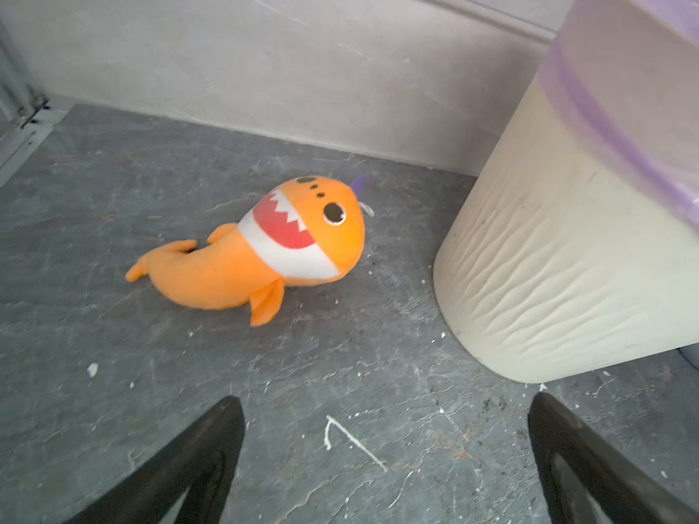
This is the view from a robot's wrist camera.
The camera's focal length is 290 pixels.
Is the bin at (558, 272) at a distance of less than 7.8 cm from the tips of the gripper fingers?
No.
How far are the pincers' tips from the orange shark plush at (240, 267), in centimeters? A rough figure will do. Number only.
22
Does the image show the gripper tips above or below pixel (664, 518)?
Above.
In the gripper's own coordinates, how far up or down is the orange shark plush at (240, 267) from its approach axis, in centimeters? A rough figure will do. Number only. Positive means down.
5
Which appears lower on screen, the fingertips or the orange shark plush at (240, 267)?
The fingertips.
